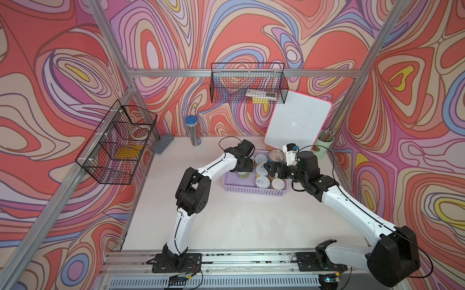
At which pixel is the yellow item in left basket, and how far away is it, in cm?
(127, 152), 72.8 cm
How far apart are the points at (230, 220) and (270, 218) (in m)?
0.199
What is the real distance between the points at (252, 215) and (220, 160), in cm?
39.5
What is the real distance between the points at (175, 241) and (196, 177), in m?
0.244
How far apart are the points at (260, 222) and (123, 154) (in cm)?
68.7
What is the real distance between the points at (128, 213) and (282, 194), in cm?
82.2
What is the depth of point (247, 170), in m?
0.887
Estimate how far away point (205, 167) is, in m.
0.607
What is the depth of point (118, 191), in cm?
86.0
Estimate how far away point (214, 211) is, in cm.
90.1
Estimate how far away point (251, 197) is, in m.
0.943
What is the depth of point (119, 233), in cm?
86.2
